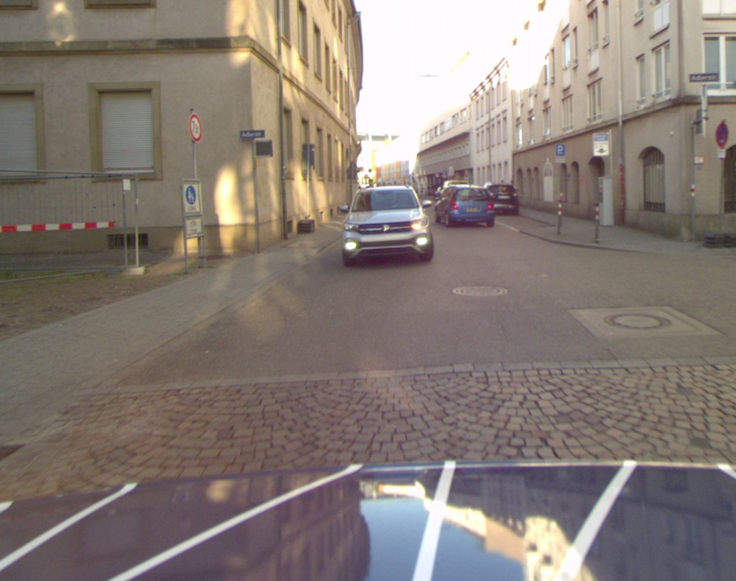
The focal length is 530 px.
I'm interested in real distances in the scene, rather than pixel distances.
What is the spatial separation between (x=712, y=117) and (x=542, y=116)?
14533 mm

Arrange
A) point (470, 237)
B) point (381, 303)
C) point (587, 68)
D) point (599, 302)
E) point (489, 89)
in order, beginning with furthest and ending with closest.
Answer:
point (489, 89) → point (587, 68) → point (470, 237) → point (381, 303) → point (599, 302)

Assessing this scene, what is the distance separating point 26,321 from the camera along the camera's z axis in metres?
7.96

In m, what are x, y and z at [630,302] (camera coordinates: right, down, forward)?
(3.53, 0.19, 6.82)

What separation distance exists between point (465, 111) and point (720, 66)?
4177cm

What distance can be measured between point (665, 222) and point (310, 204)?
12235mm

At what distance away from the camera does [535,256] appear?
11644 mm

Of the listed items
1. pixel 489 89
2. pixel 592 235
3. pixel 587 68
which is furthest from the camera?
pixel 489 89

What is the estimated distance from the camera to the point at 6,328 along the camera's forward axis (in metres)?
7.69

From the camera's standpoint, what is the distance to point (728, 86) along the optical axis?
11.5m

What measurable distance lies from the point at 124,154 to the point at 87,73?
2061 millimetres

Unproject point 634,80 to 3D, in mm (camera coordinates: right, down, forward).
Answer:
(8070, -6261, 14314)

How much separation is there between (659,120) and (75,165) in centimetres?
1499

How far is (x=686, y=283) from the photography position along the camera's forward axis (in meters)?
8.03

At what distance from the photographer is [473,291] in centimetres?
825

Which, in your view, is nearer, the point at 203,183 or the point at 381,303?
the point at 381,303

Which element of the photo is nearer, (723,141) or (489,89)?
(723,141)

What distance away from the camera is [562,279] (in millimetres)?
8670

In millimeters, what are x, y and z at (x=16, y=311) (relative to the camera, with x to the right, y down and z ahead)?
(-4884, 202, 8625)

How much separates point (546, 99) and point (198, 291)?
21.1 m

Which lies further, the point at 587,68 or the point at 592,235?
the point at 587,68

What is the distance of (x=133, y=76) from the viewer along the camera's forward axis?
13193 millimetres

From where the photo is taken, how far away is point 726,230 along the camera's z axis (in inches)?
477
